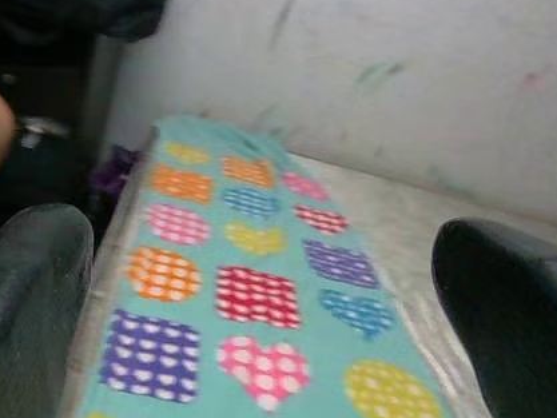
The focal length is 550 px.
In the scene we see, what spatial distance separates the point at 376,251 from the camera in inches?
47.30

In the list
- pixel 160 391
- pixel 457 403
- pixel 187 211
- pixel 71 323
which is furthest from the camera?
pixel 187 211

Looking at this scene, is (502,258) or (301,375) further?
(301,375)

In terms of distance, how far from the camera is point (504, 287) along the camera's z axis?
0.284 feet

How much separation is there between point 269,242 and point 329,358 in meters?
0.307

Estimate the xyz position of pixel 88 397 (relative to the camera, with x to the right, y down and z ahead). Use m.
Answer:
(-0.214, 0.212, 0.595)

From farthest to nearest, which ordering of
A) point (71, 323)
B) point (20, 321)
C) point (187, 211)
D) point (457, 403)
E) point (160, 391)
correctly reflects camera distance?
point (187, 211), point (457, 403), point (160, 391), point (71, 323), point (20, 321)

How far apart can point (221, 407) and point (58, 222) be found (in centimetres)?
61.7

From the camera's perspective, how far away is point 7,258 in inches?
2.81

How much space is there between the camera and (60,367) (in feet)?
0.269

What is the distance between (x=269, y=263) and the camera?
3.231 ft

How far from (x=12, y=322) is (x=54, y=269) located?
15 mm

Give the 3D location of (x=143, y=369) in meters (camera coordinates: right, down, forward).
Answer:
(-0.168, 0.199, 0.663)

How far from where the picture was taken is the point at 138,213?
3.228 feet

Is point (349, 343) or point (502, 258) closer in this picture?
point (502, 258)

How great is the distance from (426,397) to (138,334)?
1.385 feet

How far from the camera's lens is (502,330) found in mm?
86

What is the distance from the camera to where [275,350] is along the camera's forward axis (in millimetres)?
783

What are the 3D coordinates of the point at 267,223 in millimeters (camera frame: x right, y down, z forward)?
(-24, 30, 1128)

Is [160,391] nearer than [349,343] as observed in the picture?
Yes

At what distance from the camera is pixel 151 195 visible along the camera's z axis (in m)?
1.054

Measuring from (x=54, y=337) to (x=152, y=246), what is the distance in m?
0.845

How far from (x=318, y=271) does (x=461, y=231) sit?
3.046ft
